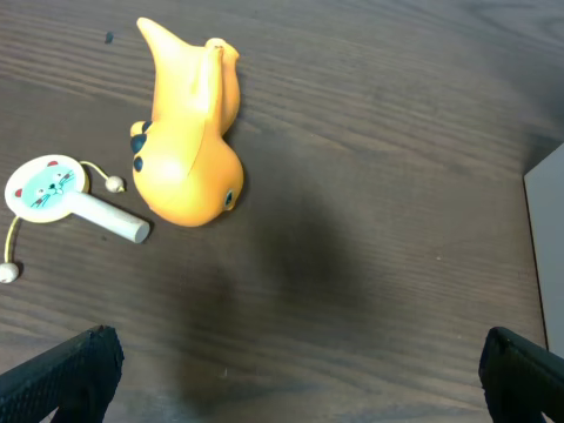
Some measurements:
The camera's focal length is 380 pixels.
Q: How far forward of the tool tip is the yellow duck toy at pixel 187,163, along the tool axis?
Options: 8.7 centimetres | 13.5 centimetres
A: 13.5 centimetres
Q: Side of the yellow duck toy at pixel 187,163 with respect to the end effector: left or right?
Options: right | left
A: left
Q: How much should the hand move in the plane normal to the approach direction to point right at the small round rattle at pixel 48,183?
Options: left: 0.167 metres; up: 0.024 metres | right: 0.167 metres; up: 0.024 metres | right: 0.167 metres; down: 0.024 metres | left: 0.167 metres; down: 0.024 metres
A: left: 0.167 metres; down: 0.024 metres
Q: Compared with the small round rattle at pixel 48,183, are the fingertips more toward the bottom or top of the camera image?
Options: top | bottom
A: bottom
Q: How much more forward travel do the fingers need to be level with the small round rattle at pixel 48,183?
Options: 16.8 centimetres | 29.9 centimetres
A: 16.8 centimetres
